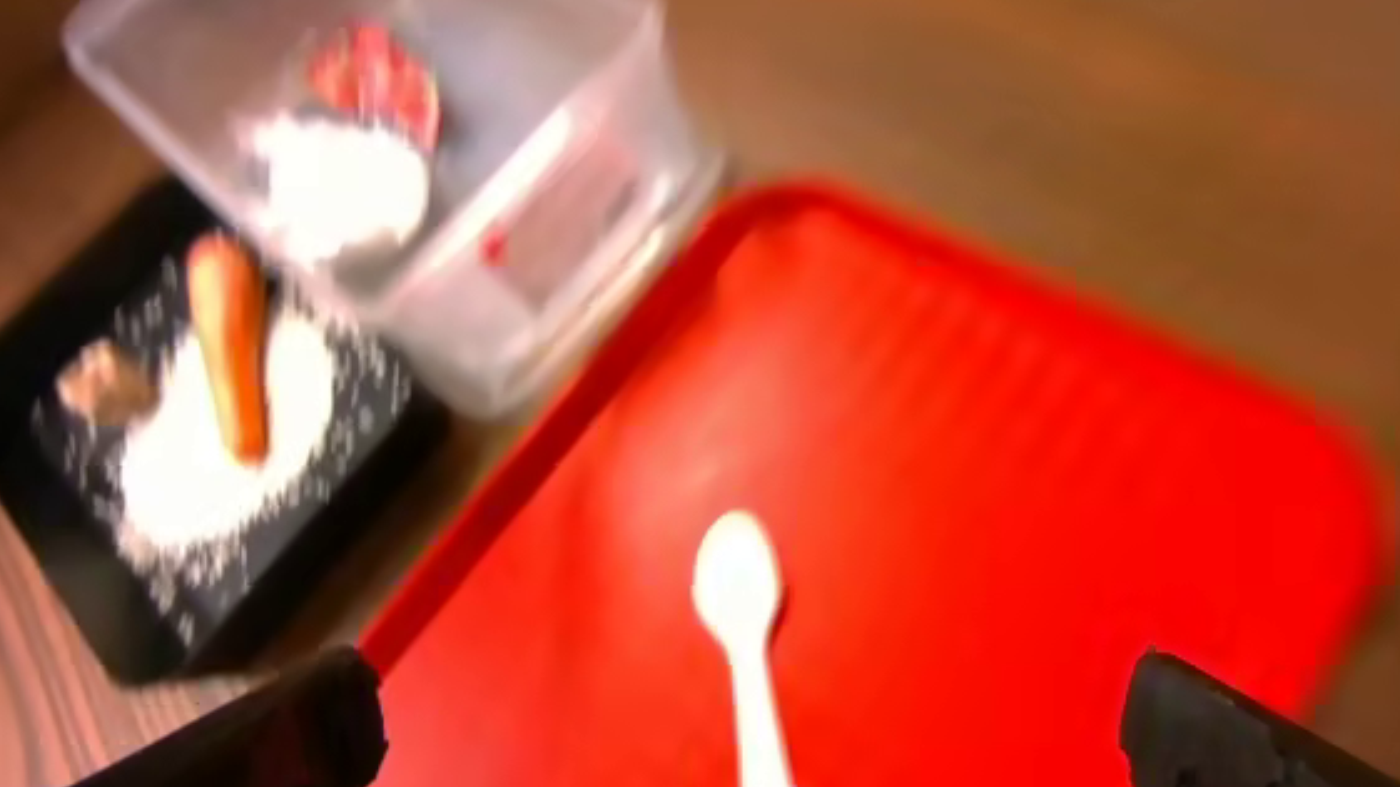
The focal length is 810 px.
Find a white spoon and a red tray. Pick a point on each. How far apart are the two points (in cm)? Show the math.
White spoon: pixel (756, 646), depth ≈ 32.0 cm
Red tray: pixel (1054, 447), depth ≈ 32.2 cm
Difference across the image ≈ 14.3 cm
Depth difference = 32.2 - 32.0 = 0.2 cm
Total distance = √(difference across the image² + depth difference²) = √(14.3² + 0.2²) = 14.3 cm
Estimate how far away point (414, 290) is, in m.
0.305
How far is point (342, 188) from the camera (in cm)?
43.5
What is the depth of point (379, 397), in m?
0.413
